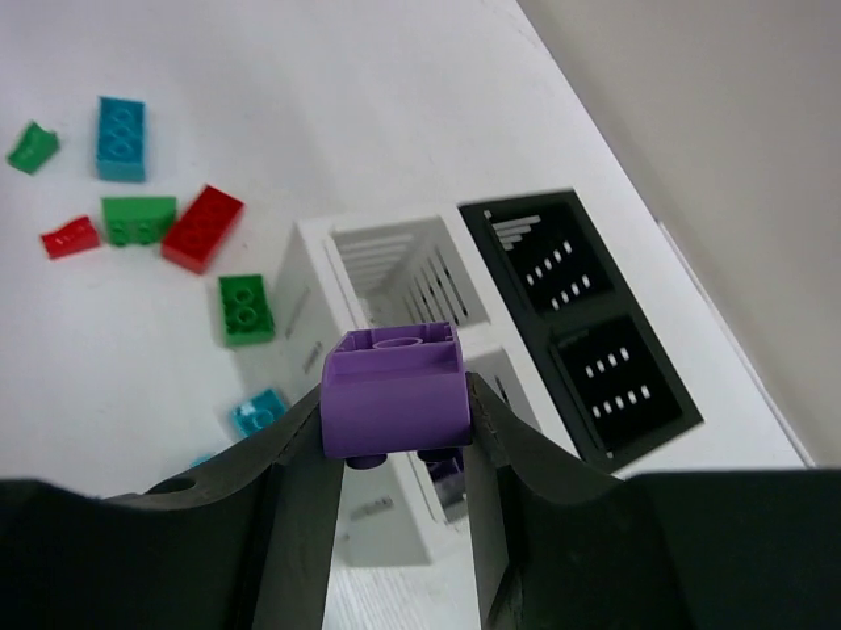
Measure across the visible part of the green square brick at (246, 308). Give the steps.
Physical size ≈ 5.0 cm
Edges: (243, 276), (250, 343)
Size in the image = √((250 − 243)² + (343 − 276)²) = 67 px
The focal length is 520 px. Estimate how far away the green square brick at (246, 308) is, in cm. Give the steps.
Distance = focal length × physical size / size in the image = 520 × 5.0 / 67 = 38.8 cm
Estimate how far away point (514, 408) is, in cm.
30.3
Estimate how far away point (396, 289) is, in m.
0.40
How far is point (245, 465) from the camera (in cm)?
8.3
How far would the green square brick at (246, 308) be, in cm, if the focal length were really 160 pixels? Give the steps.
Distance = focal length × physical size / size in the image = 160 × 5.0 / 67 = 11.9 cm
